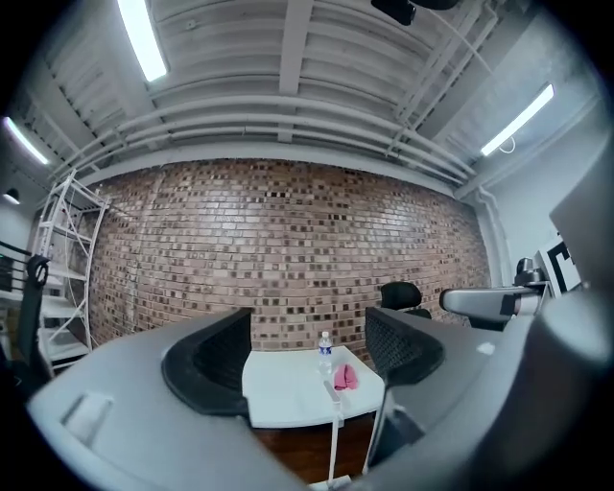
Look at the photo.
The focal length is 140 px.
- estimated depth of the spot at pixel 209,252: 91.0 cm
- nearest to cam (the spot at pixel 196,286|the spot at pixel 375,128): the spot at pixel 196,286
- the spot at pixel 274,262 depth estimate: 97.6 cm
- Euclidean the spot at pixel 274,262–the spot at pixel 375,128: 182.1 cm
